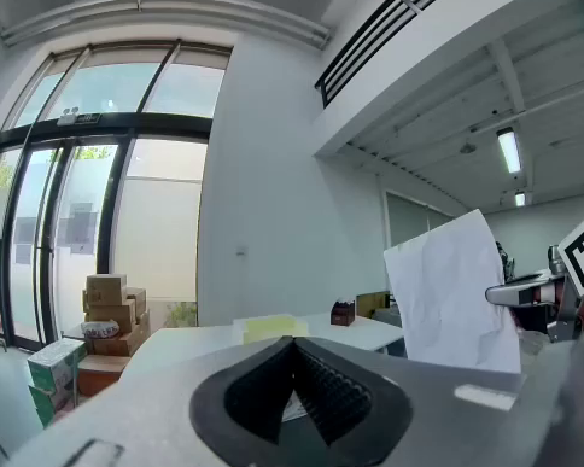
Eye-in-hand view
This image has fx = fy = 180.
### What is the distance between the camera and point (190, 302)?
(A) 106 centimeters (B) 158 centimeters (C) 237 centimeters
B

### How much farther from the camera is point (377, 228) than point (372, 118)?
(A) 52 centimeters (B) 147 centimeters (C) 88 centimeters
C

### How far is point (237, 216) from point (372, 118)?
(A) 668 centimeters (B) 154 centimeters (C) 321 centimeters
B

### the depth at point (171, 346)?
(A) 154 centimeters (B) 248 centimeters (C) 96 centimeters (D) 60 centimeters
D

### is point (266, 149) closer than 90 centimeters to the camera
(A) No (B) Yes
A

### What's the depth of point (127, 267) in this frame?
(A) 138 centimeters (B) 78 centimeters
A

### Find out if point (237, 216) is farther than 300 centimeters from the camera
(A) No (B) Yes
A

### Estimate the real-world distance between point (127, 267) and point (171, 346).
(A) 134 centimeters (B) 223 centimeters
A

